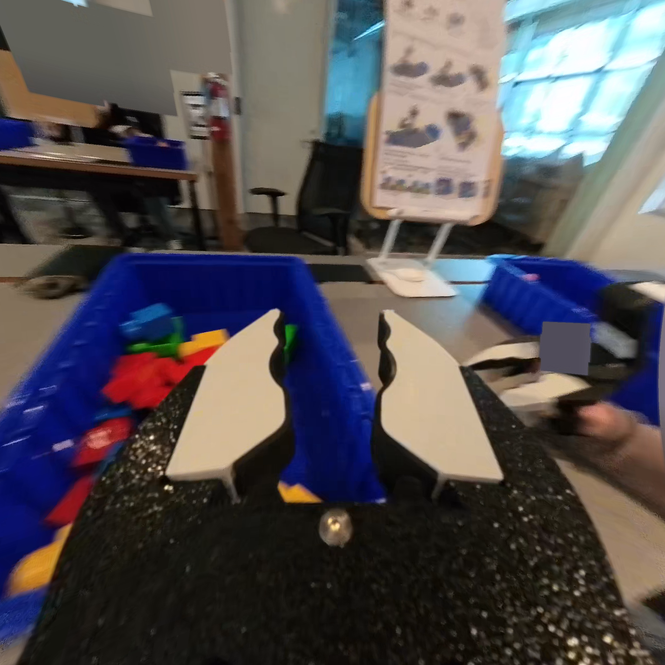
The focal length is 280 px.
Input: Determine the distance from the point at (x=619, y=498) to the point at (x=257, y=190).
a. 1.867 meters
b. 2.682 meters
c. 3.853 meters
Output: a. 1.867 meters
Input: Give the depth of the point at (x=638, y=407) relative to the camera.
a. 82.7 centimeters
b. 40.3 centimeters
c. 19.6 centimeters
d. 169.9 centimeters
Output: b. 40.3 centimeters
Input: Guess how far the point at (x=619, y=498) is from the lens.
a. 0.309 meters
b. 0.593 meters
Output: a. 0.309 meters
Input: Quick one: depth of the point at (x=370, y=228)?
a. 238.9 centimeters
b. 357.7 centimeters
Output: b. 357.7 centimeters
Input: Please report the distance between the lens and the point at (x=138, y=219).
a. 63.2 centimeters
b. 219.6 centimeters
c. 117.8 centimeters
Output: b. 219.6 centimeters
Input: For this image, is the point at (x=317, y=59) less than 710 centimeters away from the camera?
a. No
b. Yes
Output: b. Yes
